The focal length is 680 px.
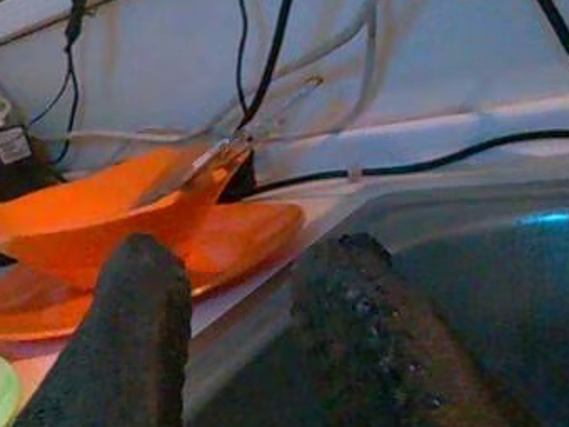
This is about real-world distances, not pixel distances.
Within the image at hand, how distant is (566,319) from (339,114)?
0.230 meters

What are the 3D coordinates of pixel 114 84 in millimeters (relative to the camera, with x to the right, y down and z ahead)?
(-169, -128, 644)

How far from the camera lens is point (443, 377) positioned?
6.8 centimetres

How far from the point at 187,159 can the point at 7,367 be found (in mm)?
221

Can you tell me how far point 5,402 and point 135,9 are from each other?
0.420 metres

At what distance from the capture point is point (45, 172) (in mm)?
706

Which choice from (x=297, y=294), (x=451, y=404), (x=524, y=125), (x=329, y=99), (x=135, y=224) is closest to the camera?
(x=451, y=404)

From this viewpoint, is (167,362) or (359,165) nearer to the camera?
(167,362)

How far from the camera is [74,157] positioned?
70.0 cm

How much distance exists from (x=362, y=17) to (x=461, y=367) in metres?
0.404

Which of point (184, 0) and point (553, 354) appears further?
point (184, 0)

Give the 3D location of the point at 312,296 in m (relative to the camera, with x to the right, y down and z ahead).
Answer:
(0.004, 0.012, 0.095)

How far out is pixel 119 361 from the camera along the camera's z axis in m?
0.068

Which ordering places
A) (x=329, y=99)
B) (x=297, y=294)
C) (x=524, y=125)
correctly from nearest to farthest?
1. (x=297, y=294)
2. (x=524, y=125)
3. (x=329, y=99)

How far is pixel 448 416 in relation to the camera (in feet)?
0.211

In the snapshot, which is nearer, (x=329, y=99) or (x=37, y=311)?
(x=37, y=311)

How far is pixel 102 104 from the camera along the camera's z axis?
66.3 centimetres

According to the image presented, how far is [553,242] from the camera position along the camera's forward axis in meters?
0.383

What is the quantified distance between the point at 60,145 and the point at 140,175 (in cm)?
24.3

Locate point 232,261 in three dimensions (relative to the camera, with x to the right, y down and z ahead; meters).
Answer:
(-0.032, 0.029, 0.399)

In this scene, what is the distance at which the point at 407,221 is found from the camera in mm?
419

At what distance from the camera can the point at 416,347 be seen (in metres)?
0.072

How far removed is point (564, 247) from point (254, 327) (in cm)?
17.6
